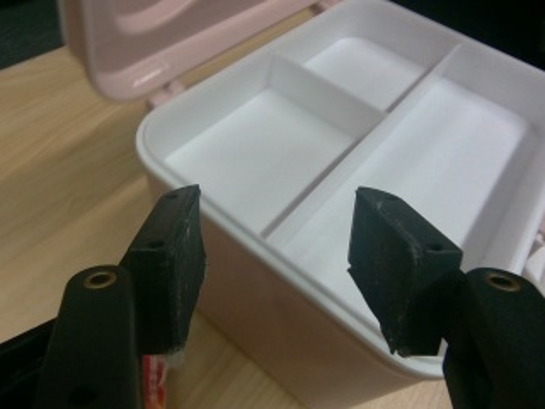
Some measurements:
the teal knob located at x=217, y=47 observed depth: teal knob not found
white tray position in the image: x=401, y=162
